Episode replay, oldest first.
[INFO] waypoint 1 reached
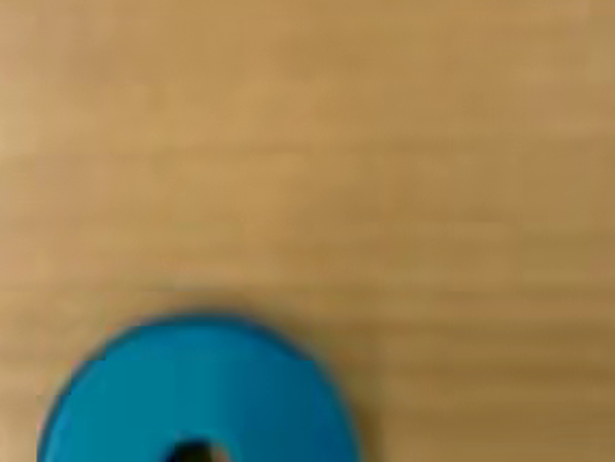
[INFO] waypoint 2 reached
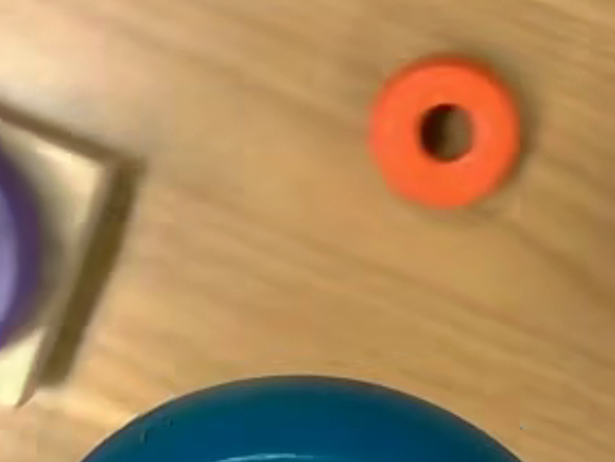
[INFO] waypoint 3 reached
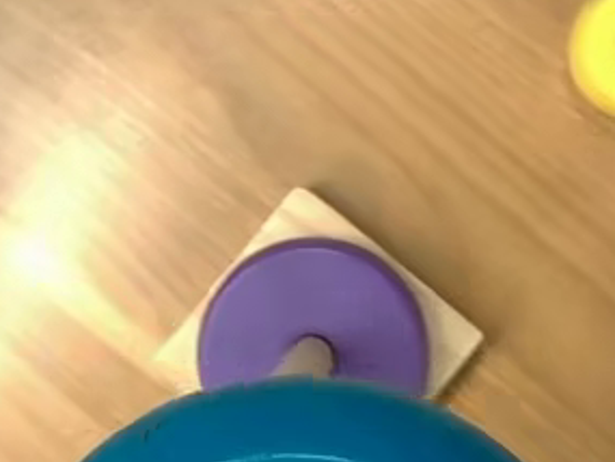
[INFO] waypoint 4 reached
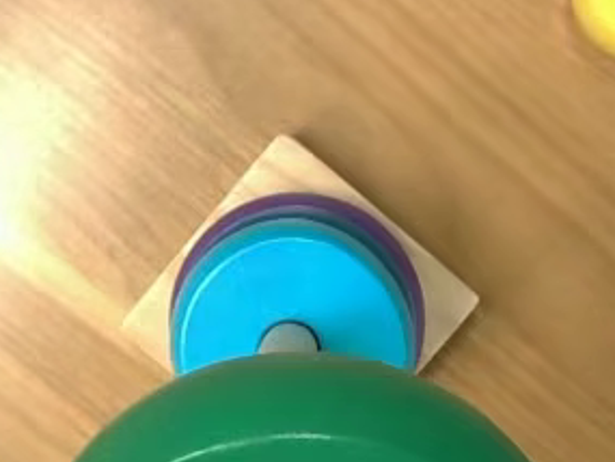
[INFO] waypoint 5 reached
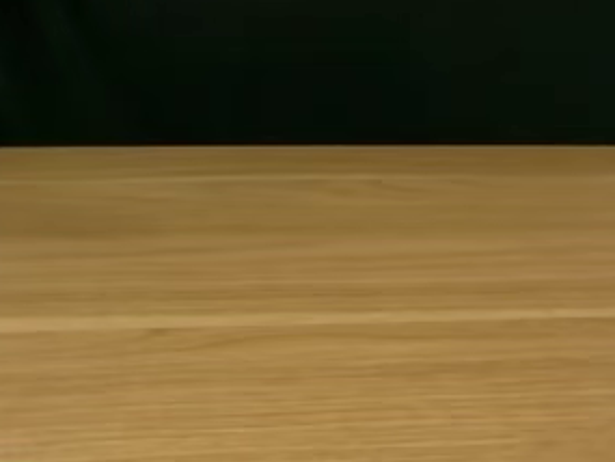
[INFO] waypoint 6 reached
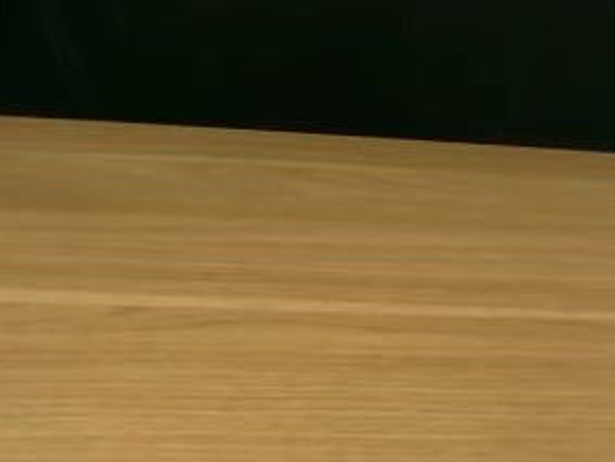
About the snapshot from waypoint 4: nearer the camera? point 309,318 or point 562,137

point 309,318

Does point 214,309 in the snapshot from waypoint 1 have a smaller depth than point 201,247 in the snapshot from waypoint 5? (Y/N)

Y

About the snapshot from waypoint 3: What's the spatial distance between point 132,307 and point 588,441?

176mm

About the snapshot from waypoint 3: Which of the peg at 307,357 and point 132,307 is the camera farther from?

point 132,307

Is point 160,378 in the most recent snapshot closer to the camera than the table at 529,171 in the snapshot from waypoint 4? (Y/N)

N

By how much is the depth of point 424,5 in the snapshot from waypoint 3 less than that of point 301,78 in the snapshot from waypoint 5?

411mm

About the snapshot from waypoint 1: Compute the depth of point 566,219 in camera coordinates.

201mm

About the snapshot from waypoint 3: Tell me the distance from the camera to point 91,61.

316mm

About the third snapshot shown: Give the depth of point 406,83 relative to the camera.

309mm

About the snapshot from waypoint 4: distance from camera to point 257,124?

285mm

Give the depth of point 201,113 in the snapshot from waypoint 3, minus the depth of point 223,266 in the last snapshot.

-135mm

